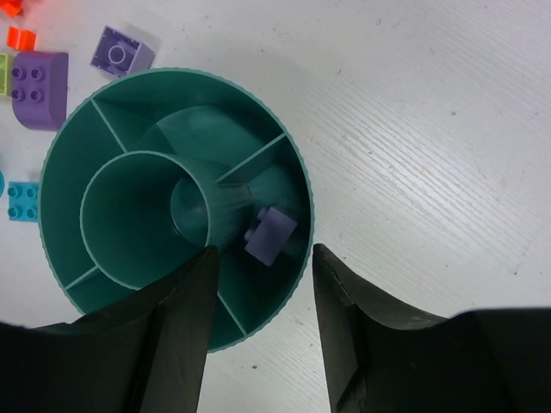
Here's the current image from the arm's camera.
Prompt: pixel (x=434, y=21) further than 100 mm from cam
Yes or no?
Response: yes

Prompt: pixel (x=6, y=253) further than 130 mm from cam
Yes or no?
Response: yes

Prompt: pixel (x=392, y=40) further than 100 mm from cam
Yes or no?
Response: yes

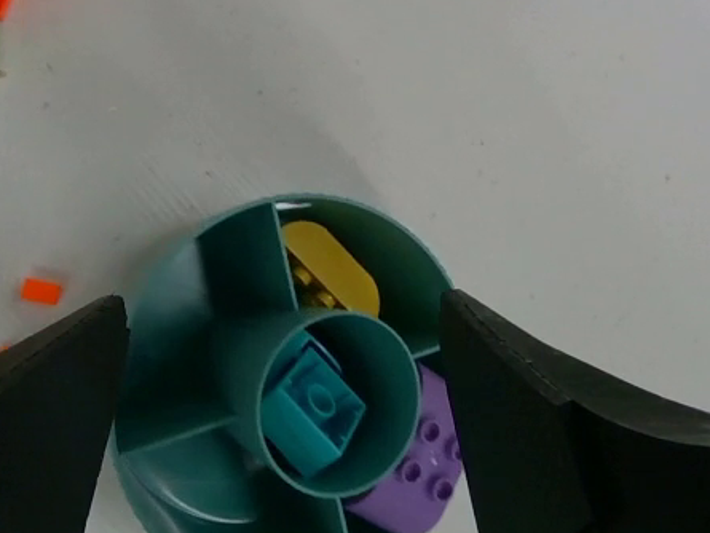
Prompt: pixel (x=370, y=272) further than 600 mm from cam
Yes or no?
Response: no

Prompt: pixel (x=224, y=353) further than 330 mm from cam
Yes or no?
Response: no

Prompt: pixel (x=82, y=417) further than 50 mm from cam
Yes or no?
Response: yes

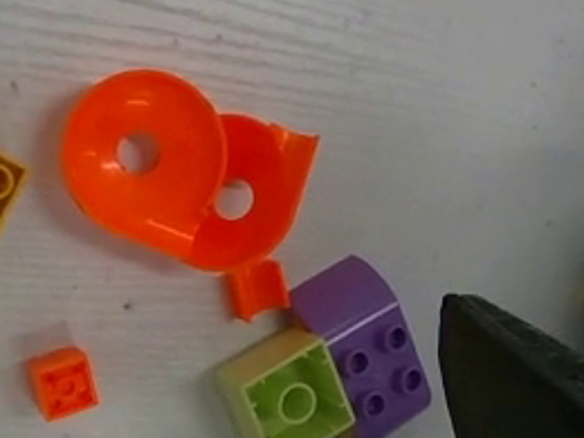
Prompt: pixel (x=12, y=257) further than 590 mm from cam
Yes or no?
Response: no

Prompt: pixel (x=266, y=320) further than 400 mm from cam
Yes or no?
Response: no

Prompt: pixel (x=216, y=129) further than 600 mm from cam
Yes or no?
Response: no

